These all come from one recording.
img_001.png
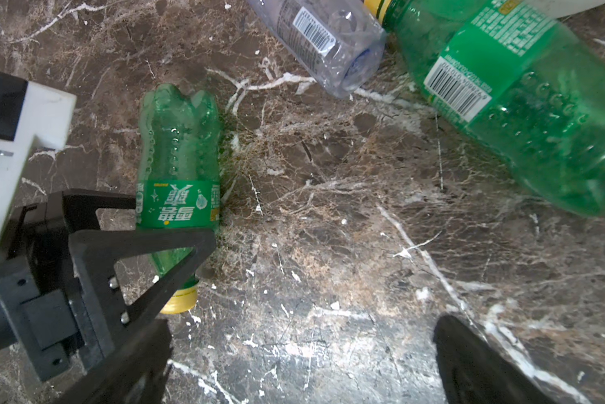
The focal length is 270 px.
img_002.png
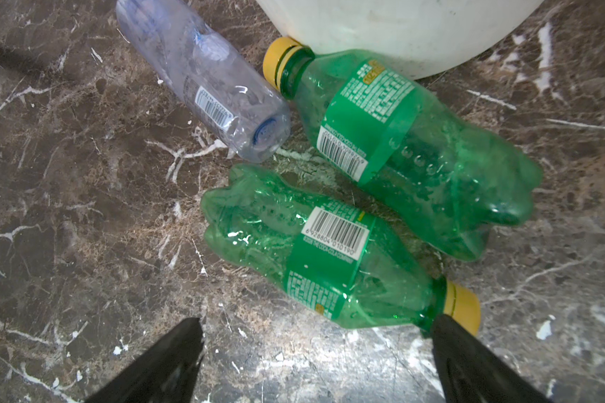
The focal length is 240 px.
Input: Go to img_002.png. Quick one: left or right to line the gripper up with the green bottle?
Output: right
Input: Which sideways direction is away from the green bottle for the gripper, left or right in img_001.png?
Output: left
